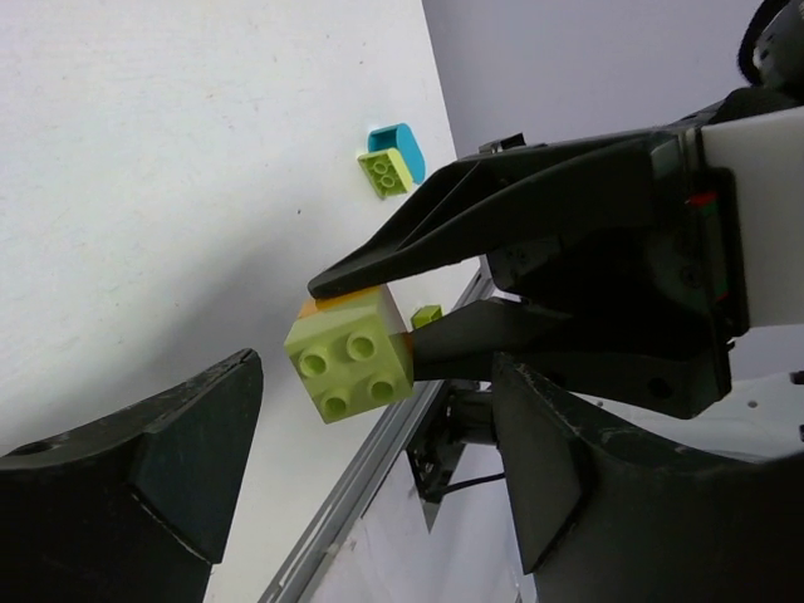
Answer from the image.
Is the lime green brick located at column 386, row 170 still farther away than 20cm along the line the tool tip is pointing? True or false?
True
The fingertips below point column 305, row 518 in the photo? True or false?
False
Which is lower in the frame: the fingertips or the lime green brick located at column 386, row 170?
The fingertips
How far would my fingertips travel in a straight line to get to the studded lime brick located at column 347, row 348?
Approx. 0.9cm
